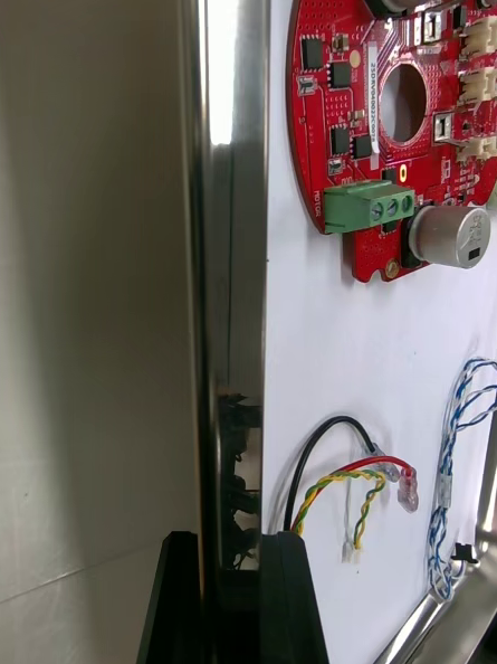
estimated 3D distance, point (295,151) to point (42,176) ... 84 millimetres
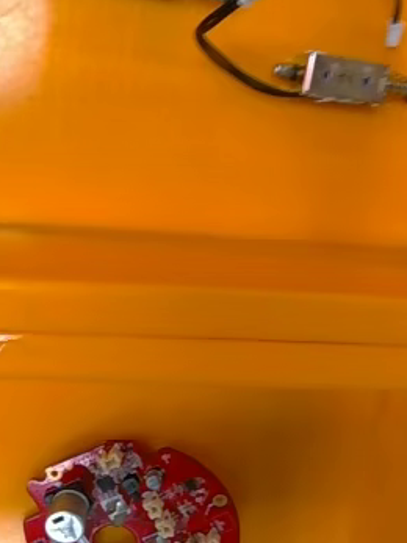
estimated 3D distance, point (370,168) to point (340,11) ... 57 millimetres
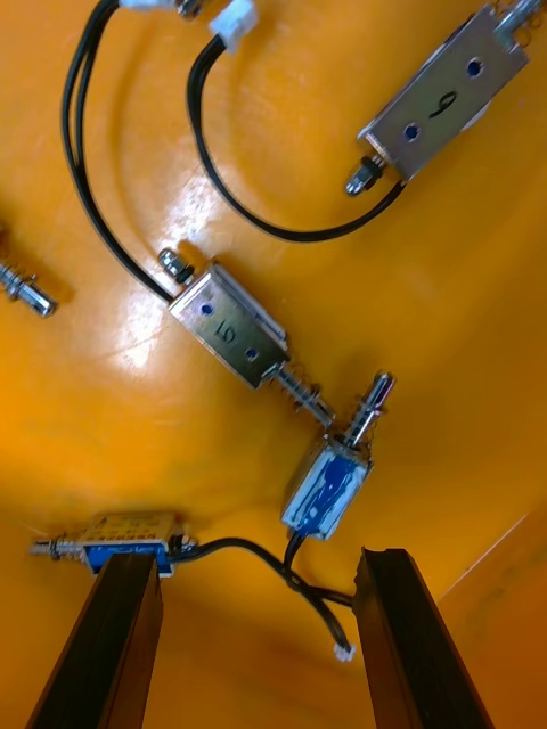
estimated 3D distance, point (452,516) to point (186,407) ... 89 millimetres
